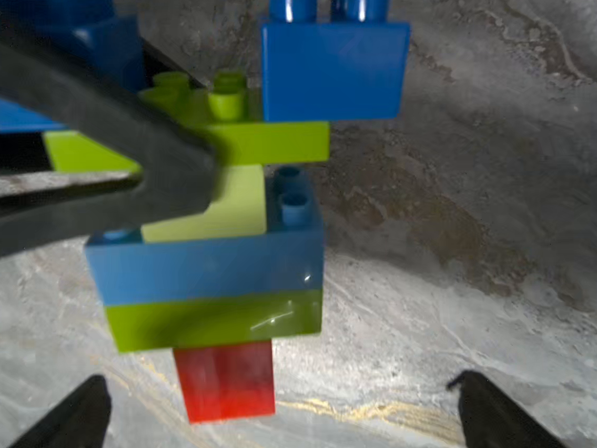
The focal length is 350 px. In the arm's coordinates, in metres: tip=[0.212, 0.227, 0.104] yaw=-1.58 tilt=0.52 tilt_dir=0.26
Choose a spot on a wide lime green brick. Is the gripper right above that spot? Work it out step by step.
Wide lime green brick: pixel (267, 315)
Spot straight below the gripper: (317, 302)
Gap right in the image ≈ -0.009 m
Gap up in the image ≈ 0.016 m (measured parallel to the ground, though from here the point appears below the landing spot)
Image right, in the arm's axes = (cos(yaw), sin(yaw)) = (cos(-1.58), sin(-1.58)) = (-0.009, -1.000)
Image up, in the arm's axes = (-sin(yaw), cos(yaw)) = (1.000, -0.009)
Move = gap right · image right + gap up · image up = -0.009 · (-0.009, -1.000) + 0.016 · (1.000, -0.009) = (0.016, 0.009) m
New position = tip + move = (0.212, 0.227) + (0.016, 0.009) = (0.228, 0.236) m
Distance to move = √(0.016² + 0.009²) = 0.018 m
Lined up (within 0.02 m)? 0.018 < 0.02, so yes
